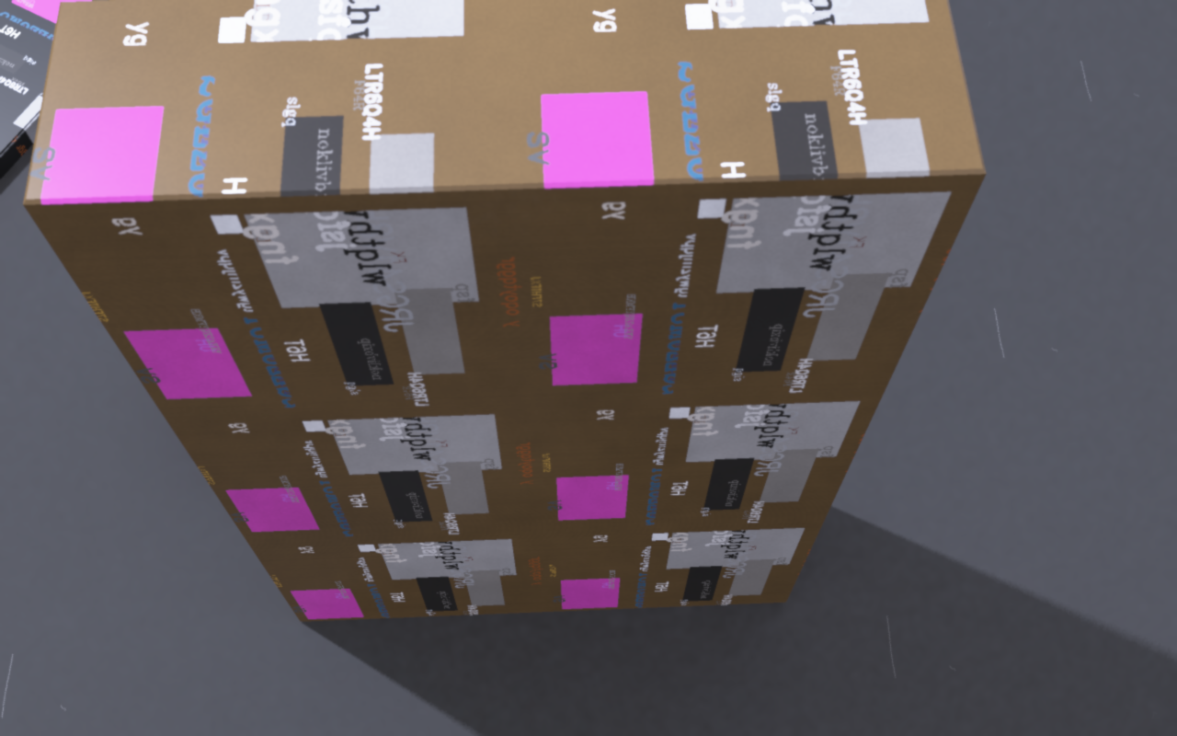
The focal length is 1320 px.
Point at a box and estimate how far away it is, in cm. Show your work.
Pixel: (510, 275)
Endpoints: (94, 310), (921, 310)
Apparent span = 921 - 94 = 827 px
Physical span ~ 19.7 cm
Distance = focal length * physical span / apparent span = 1320 * 19.7 / 827 = 31.4 cm
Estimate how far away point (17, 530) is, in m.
0.552
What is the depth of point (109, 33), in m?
0.288
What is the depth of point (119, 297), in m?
0.302
